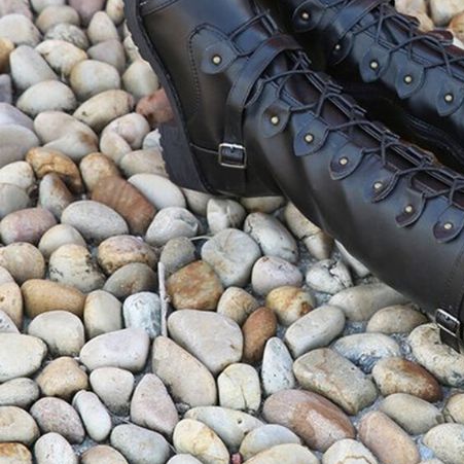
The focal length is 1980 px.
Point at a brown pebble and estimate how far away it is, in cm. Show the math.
Position in the image: (309, 417)
Edges: (266, 399), (354, 435)
Apparent span = √((354 - 266)² + (435 - 399)²) = 95 px
Real span ≈ 6.3 cm
Distance from the camera = focal length × real span / apparent span = 1980 × 6.3 / 95 = 131.3 cm
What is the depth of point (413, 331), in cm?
138.0
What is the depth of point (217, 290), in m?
1.401
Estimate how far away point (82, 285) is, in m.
1.399
